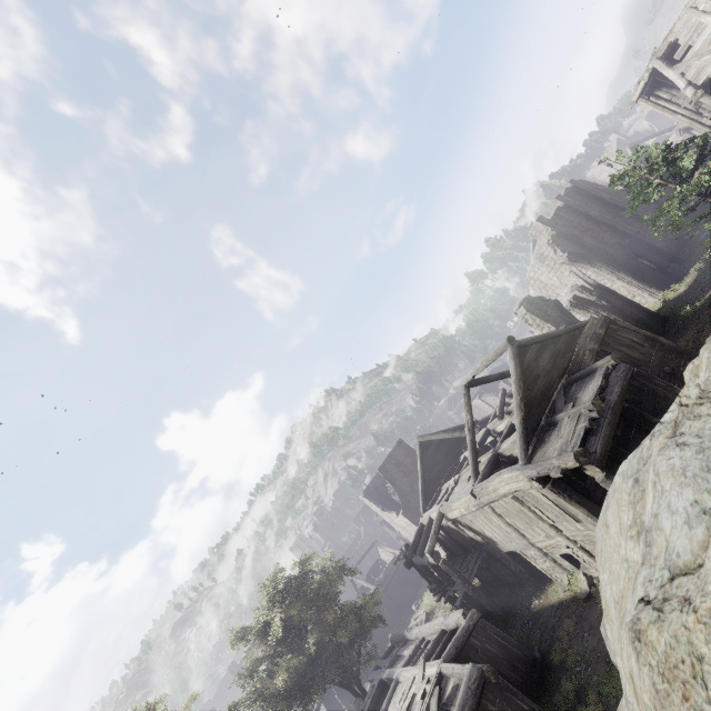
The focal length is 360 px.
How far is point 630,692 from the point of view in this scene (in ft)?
7.87

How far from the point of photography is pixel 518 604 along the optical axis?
704 inches

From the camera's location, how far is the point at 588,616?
42.6ft

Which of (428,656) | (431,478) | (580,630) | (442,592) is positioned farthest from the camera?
(431,478)

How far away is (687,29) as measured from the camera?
21.3 m

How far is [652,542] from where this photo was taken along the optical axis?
293cm

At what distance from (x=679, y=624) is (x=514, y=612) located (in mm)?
20089

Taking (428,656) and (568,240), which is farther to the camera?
(568,240)

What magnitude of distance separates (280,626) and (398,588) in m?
20.9

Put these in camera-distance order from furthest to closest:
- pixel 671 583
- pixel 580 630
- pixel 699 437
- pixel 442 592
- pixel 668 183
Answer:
1. pixel 442 592
2. pixel 668 183
3. pixel 580 630
4. pixel 699 437
5. pixel 671 583

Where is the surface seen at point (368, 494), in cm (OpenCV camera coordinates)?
(139, 1515, 3862)

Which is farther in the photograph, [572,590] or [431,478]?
[431,478]

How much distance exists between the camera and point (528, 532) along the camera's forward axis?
1511 cm

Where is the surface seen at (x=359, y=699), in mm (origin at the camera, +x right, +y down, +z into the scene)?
(207, 18301, 18922)

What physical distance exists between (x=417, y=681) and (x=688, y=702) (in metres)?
15.8

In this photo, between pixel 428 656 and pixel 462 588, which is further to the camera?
pixel 462 588

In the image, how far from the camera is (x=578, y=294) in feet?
81.2

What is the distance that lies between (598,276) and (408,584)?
3612cm

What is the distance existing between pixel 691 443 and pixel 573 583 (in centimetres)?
1605

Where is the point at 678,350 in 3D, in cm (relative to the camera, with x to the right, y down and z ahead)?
(1434, -22, 1580)

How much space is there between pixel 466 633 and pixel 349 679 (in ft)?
37.2

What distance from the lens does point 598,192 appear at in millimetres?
35000

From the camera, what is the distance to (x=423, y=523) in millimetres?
23844
